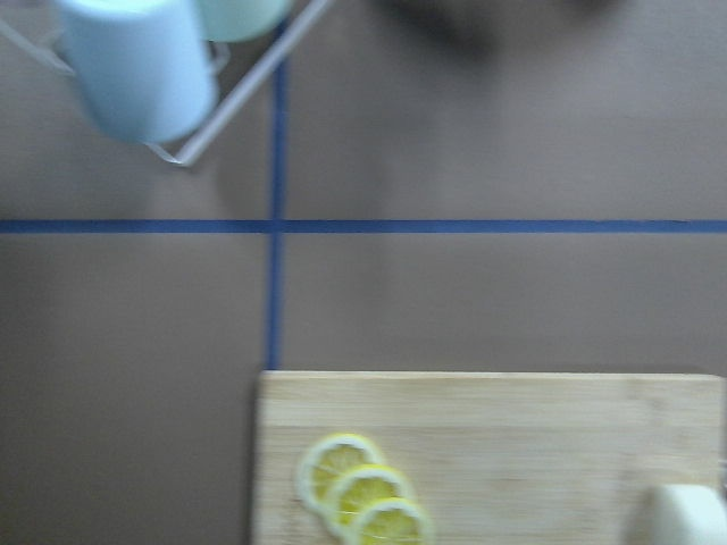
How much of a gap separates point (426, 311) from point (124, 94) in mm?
239

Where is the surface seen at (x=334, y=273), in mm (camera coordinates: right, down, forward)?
(-22, -2, 390)

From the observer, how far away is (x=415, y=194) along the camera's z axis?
0.392 m

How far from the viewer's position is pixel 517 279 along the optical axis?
39.2 centimetres

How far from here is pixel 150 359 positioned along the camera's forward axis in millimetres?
386

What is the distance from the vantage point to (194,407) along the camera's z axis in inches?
15.18

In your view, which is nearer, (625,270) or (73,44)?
(73,44)

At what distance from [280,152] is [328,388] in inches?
6.95

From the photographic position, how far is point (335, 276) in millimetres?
390

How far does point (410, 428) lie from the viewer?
375 millimetres

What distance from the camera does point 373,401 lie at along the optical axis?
37.5 cm

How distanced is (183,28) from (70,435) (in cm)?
29.6

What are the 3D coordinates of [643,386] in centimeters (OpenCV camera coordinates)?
(20.0, 7.9, 37.7)

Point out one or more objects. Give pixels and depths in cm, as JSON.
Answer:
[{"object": "bun", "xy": [686, 518], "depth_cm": 34.0}]

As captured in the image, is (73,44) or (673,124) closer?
(73,44)

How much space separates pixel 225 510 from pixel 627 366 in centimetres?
31.4

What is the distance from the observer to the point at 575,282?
1.290 ft
